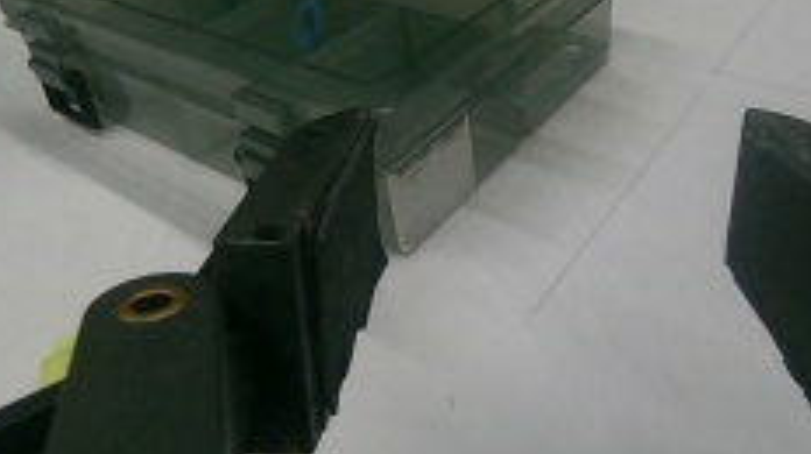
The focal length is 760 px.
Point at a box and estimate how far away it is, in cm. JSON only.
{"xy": [288, 5], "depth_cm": 27.7}
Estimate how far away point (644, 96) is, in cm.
27.5
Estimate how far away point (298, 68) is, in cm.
21.0
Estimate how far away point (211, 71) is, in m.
0.218
